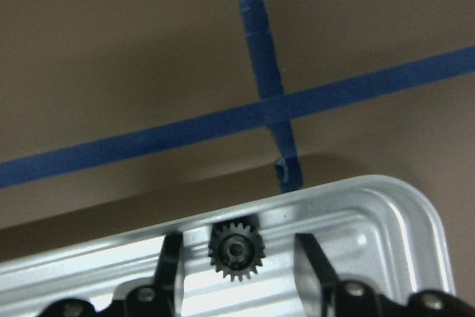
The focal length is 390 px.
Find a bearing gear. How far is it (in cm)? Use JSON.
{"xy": [236, 246], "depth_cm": 14.8}
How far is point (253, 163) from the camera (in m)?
0.156
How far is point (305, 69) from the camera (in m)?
0.154
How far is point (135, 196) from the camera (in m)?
0.156
